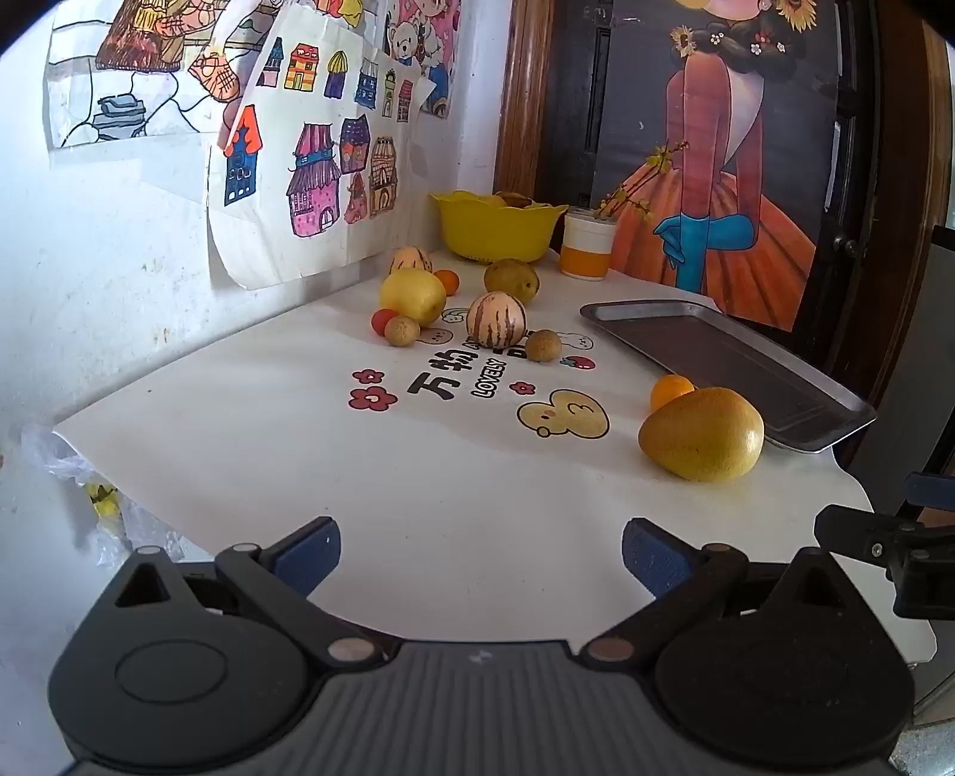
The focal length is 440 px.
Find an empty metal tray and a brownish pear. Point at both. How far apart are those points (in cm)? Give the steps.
Empty metal tray: pixel (729, 365), depth ≈ 39.4 cm
Brownish pear: pixel (512, 279), depth ≈ 45.9 cm
Offset in the image plane ≈ 23.5 cm
Depth offset = 45.9 − 39.4 = 6.5 cm
Total distance = √(offset in the image plane² + depth offset²) = √(23.5² + 6.5²) = 24.4 cm
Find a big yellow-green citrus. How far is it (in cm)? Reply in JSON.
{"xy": [702, 434], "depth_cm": 21.4}
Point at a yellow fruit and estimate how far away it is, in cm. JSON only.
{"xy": [413, 296], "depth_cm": 36.4}
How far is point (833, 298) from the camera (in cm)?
85.7
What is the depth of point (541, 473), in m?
0.23
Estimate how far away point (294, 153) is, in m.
0.31
